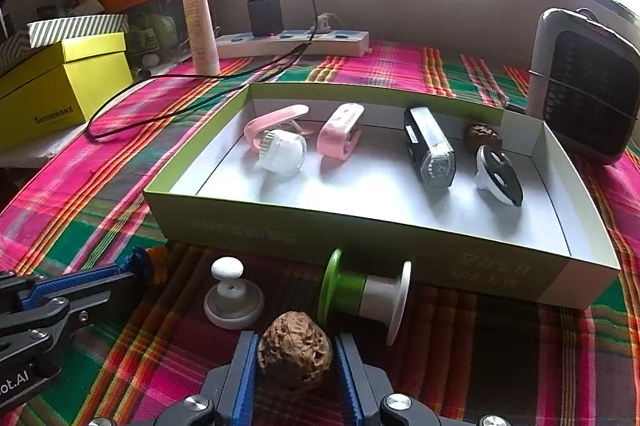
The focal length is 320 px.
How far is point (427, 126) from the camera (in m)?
0.181
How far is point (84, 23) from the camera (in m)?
0.297
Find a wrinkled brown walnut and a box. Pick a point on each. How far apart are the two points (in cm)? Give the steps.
Wrinkled brown walnut: at (293, 352), depth: about 10.3 cm
Box: at (520, 257), depth: about 10.9 cm
Gap across the image: about 9.9 cm
Depth gap = 10.9 - 10.3 = 0.6 cm
Distance = sqrt(gap across the image^2 + depth gap^2) = sqrt(9.9^2 + 0.6^2) = 9.9 cm
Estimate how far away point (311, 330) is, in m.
0.110
